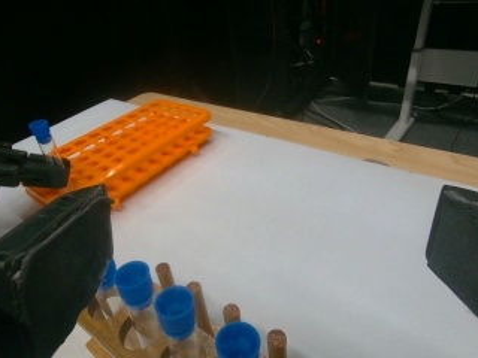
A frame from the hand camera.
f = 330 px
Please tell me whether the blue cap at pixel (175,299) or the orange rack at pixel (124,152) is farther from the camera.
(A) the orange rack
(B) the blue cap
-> (A) the orange rack
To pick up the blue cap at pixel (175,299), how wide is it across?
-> 1.5 centimeters
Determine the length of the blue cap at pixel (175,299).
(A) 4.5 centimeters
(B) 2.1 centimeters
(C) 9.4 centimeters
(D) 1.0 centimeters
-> (B) 2.1 centimeters
